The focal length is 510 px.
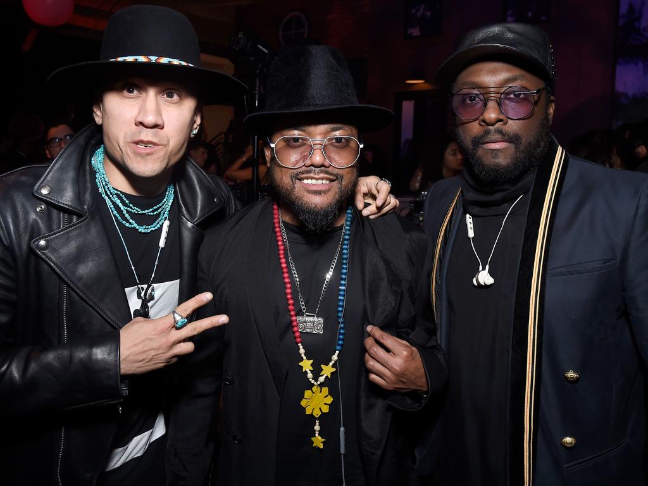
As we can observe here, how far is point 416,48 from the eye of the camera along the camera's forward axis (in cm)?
1043

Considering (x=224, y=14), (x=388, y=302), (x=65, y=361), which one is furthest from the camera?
(x=224, y=14)

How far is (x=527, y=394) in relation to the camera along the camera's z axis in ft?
5.78

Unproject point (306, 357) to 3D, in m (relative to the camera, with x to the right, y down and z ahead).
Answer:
(-0.07, 0.45, 2.00)

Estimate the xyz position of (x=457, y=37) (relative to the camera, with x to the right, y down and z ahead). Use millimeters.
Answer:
(2556, -3921, 9742)

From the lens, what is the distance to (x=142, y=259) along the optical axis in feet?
6.66

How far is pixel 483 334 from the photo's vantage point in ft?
6.43

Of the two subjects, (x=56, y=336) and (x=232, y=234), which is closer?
(x=56, y=336)

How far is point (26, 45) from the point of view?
11234 millimetres

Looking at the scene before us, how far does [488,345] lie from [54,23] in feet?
26.5

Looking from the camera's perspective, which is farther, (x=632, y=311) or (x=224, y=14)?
(x=224, y=14)

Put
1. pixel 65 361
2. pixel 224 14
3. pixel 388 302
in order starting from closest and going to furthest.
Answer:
pixel 65 361
pixel 388 302
pixel 224 14

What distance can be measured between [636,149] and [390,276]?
3.64 m

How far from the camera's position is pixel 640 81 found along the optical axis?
816cm

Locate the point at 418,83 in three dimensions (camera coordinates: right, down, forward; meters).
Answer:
(1.96, -3.31, 10.55)

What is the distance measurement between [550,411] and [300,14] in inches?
466

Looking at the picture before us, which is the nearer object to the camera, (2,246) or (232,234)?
(2,246)

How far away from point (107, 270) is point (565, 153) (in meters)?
1.79

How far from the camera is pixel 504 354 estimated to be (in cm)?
188

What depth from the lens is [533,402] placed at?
175 centimetres

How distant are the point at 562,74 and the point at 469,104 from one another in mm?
7963

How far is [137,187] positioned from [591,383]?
182 cm

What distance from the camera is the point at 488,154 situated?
2.03 metres
